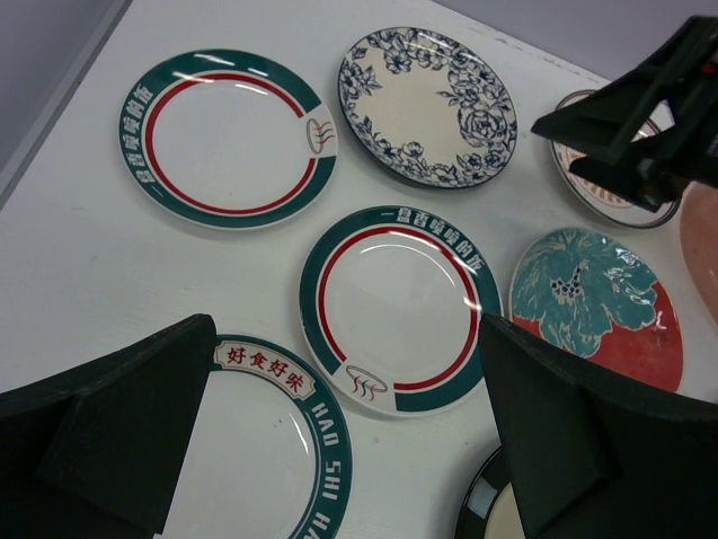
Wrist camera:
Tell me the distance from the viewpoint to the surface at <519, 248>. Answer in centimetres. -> Somewhere near 48.0 centimetres.
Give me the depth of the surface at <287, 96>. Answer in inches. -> Looks like 18.0 inches.
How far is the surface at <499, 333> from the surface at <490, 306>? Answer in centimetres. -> I get 31.5 centimetres.
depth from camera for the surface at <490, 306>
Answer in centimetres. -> It's roughly 43.0 centimetres from the lens.
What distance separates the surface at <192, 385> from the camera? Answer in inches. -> About 5.2 inches.
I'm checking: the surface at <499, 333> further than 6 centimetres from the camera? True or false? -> true
